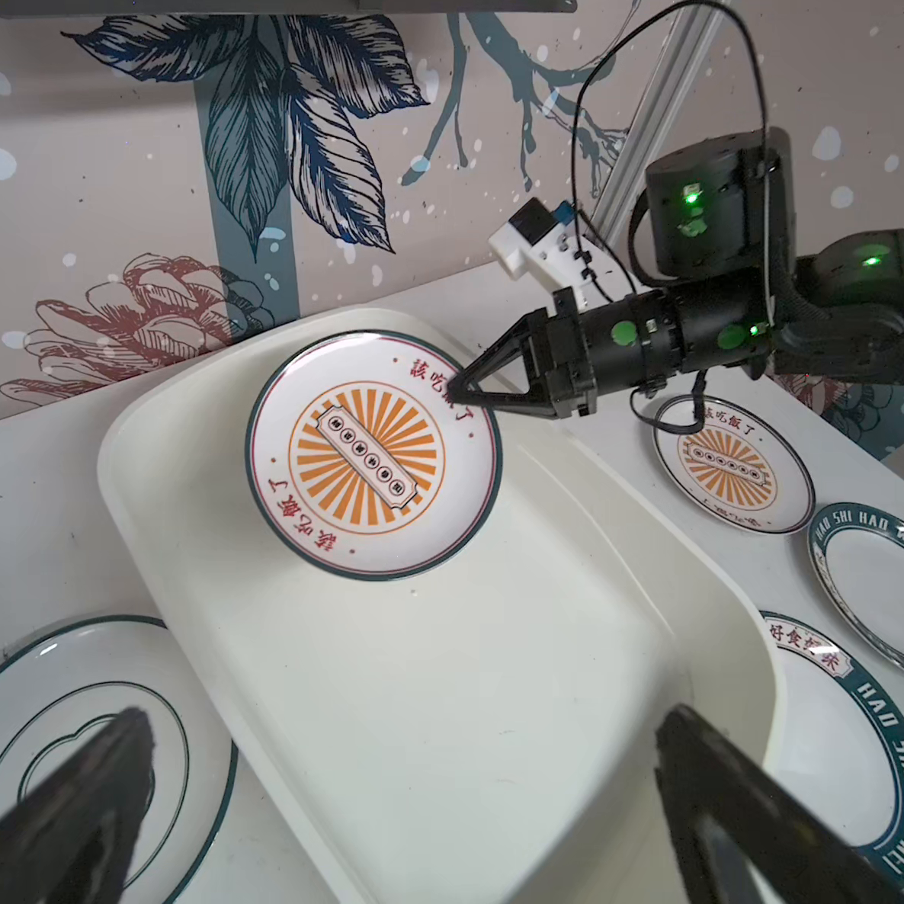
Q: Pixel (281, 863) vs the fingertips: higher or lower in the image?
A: Lower.
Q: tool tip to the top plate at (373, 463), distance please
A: 27.4 centimeters.
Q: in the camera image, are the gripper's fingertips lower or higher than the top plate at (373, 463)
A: Lower.
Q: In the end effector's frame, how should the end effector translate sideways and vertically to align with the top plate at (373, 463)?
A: 1.7 centimeters to the left, 9.3 centimeters down.
